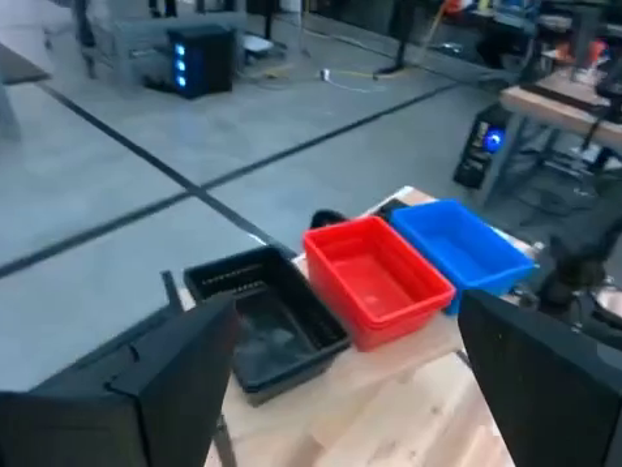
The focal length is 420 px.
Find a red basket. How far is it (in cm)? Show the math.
Location: (376, 279)
Edge pixels: (339, 225), (415, 330)
Apparent span = √((415 − 339)² + (330 − 225)²) = 130 px
Actual span ≈ 16.0 cm
Depth = focal length × actual span ÷ apparent span = 420 × 16.0 ÷ 130 = 51.7 cm
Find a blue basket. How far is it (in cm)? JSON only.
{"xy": [475, 257], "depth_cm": 59.8}
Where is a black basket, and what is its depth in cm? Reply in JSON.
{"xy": [295, 337], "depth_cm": 44.8}
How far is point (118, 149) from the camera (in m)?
2.618
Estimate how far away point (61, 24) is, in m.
4.057
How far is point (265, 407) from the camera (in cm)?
40.4
